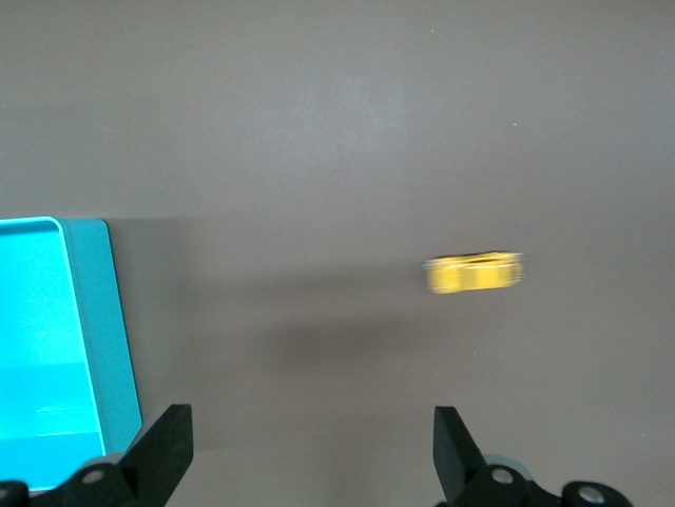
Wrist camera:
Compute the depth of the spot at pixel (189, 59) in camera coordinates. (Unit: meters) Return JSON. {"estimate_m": 0.497}
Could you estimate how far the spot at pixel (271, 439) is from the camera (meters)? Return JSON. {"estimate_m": 0.586}
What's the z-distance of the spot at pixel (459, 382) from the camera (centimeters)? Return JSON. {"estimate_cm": 57.1}
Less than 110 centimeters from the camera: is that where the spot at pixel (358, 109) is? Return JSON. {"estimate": true}
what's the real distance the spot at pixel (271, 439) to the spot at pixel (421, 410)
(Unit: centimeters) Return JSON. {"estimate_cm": 21.9}
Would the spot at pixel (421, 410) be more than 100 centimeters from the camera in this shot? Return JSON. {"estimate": false}
